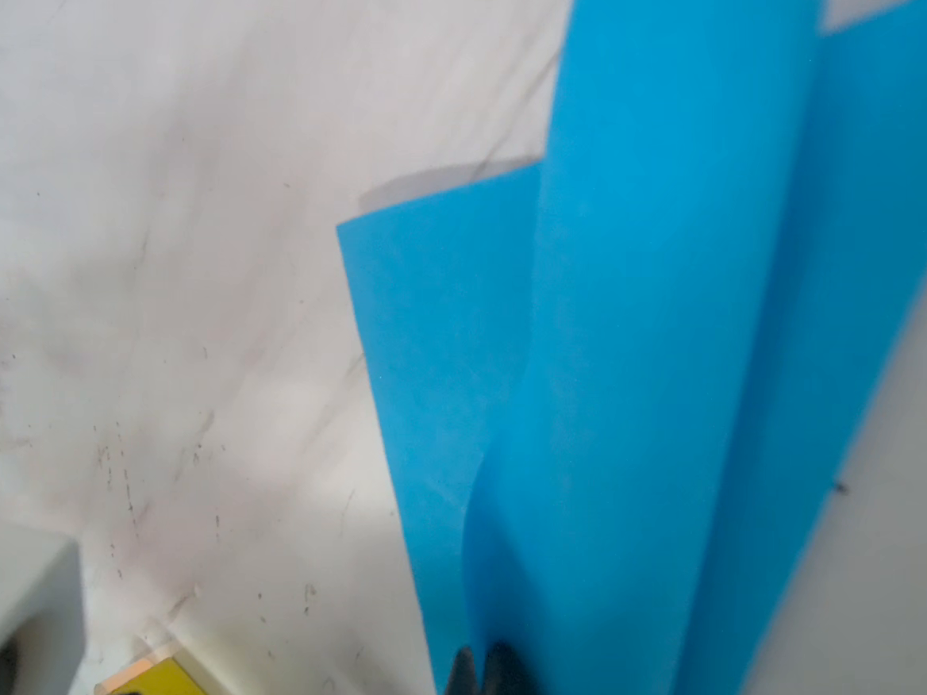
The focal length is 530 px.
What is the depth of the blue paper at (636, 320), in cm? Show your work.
True size ≈ 7.0 cm
Edges: (387, 210), (859, 419)
Size in pixels = √((859 − 387)² + (419 − 210)²) = 516 px
Distance = focal length × true size ÷ size in pixels = 530 × 7.0 ÷ 516 = 7.2 cm
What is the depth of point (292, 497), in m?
0.13
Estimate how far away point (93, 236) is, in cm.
17.8
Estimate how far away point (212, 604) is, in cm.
17.7
